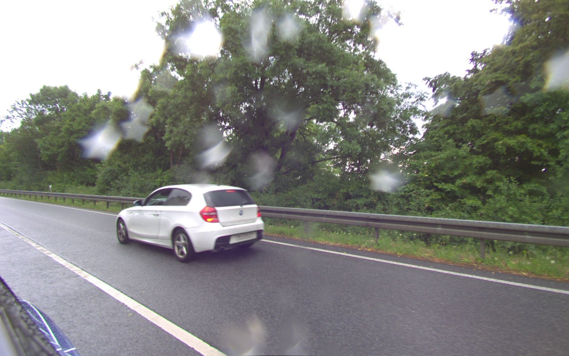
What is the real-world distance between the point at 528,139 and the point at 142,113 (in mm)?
17762

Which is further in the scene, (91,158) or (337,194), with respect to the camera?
(91,158)

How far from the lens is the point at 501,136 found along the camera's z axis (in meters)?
7.82

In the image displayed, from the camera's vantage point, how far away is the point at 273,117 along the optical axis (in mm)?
13291

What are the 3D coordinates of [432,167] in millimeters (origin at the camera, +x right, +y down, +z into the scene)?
(4781, -284, 9268)

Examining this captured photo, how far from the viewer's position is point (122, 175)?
21.8 metres

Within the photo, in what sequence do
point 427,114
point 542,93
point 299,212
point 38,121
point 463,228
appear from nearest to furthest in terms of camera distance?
point 299,212
point 463,228
point 542,93
point 427,114
point 38,121

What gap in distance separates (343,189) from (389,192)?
2306 mm

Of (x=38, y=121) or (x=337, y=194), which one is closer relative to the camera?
(x=337, y=194)

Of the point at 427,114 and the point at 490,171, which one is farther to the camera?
the point at 427,114

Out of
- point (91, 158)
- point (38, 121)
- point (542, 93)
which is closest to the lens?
point (542, 93)

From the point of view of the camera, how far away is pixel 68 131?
89.6 ft

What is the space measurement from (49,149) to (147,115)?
23093 mm

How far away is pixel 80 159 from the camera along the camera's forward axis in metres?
30.9

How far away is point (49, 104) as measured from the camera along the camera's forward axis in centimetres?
3251

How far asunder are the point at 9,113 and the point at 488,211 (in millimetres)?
45357

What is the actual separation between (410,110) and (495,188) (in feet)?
14.8

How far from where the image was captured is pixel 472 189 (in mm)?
8773

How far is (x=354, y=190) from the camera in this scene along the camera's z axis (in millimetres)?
9848

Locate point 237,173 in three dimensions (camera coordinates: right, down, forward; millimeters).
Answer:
(-1944, -148, 13586)

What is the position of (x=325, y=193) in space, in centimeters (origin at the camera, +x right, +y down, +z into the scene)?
(165, 58, 1078)

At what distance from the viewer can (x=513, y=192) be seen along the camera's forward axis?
7.56 metres

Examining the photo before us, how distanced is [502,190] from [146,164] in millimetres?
22154
